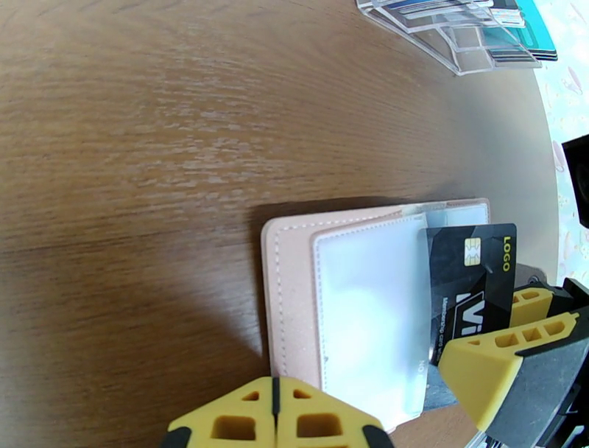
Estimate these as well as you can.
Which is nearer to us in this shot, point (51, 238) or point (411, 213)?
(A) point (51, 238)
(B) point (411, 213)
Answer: (A)
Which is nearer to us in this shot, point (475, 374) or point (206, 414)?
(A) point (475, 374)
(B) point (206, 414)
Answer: (B)
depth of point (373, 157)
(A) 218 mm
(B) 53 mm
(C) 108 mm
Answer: (C)
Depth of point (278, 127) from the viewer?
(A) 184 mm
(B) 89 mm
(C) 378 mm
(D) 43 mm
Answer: (B)
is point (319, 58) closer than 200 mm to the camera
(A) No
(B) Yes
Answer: (B)
